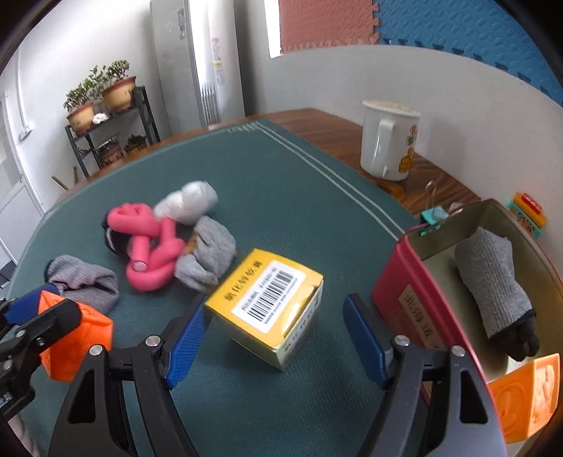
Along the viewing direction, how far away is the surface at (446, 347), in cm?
Approx. 7.0 cm.
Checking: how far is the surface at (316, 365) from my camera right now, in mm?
Approx. 119 mm.
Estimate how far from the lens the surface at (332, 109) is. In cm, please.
Approx. 55.6 cm.
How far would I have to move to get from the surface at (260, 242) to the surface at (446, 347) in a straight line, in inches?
Approx. 6.7 in.
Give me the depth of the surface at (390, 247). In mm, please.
Approx. 180 mm.
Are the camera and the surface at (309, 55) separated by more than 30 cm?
Yes.
